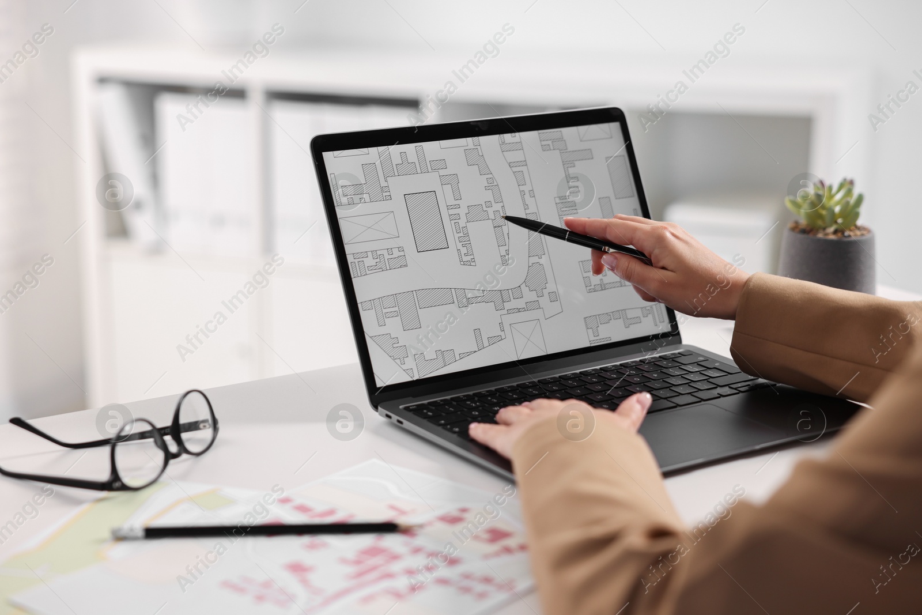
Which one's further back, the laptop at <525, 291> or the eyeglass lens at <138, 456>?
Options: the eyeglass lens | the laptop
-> the laptop
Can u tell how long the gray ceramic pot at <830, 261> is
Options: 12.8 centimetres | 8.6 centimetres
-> 8.6 centimetres
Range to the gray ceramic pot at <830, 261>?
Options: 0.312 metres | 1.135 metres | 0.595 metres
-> 1.135 metres
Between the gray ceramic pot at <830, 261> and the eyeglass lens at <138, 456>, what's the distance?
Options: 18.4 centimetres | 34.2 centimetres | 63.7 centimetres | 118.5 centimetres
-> 63.7 centimetres
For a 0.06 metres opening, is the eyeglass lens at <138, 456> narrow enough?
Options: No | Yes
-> Yes
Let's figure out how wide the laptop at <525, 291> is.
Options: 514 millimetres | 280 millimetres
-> 280 millimetres
